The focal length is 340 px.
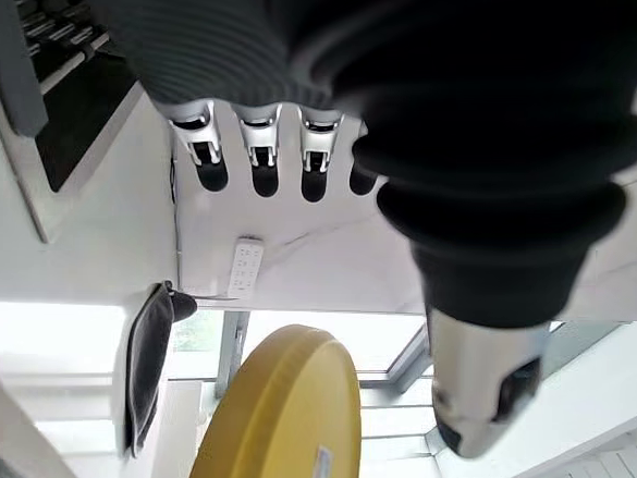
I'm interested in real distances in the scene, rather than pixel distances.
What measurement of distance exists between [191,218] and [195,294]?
29.6 cm

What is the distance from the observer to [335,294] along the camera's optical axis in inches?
43.16

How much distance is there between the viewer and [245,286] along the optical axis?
103.0 cm

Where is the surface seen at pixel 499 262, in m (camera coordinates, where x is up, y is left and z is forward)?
(-0.004, -0.030, 0.057)

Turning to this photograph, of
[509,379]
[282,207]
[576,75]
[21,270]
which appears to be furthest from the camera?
[282,207]

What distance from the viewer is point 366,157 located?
2.66 inches

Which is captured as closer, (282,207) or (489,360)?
(489,360)

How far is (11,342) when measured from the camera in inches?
9.06

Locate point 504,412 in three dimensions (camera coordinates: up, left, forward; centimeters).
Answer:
(-3.9, -4.2, 7.4)

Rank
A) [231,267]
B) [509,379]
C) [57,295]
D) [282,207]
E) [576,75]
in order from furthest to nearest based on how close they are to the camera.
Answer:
[231,267] > [282,207] > [57,295] > [509,379] > [576,75]

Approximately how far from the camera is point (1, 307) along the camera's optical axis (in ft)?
0.709

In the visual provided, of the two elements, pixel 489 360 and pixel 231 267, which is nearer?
pixel 489 360

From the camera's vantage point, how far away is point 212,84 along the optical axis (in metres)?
0.083

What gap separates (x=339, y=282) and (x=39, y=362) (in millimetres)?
839

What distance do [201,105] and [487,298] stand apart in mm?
96

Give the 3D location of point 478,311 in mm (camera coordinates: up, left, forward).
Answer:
(-14, -30, 62)

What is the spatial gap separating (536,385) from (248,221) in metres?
0.823

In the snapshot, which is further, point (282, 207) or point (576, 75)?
point (282, 207)

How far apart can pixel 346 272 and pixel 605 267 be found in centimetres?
85.5

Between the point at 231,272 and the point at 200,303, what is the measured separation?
0.172 meters

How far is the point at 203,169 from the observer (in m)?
0.159

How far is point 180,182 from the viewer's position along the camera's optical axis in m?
0.750

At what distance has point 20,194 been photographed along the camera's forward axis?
23.1 centimetres
